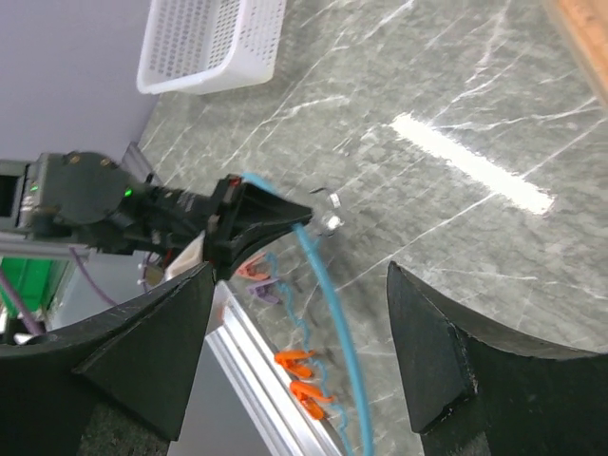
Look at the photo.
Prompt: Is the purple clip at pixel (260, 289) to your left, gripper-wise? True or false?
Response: true

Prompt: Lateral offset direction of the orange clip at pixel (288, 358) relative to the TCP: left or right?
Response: left

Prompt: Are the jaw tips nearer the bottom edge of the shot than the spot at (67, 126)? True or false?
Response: true

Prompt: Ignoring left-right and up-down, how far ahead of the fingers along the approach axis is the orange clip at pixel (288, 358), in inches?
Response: around 3.5 inches

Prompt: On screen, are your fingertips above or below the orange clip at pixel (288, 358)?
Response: above

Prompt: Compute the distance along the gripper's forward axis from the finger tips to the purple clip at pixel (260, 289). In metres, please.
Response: around 0.184 metres

